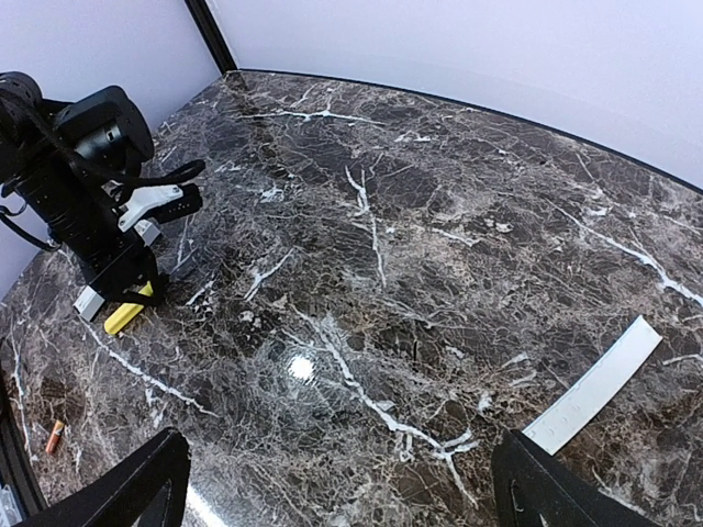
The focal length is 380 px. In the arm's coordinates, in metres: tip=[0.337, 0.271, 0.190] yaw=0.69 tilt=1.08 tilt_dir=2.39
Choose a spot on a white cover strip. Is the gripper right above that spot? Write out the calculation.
White cover strip: pixel (569, 414)
Going straight down, the gripper lands at: (402, 480)
Error right in the image ≈ 0.128 m
Error up in the image ≈ 0.029 m
Image right, in the arm's axes = (cos(yaw), sin(yaw)) = (cos(0.69), sin(0.69)) = (0.771, 0.637)
Image up, in the arm's axes = (-sin(yaw), cos(yaw)) = (-0.637, 0.771)
Move = error right * image right + error up * image up = 0.128 * (0.771, 0.637) + 0.029 * (-0.637, 0.771) = (0.080, 0.104) m
Goal = tip + move = (0.337, 0.271) + (0.080, 0.104) = (0.417, 0.375) m
Distance to move = sqrt(0.080^2 + 0.104^2) = 0.131 m
Lined up (within 0.02 m)? 0.131 >= 0.02, so no
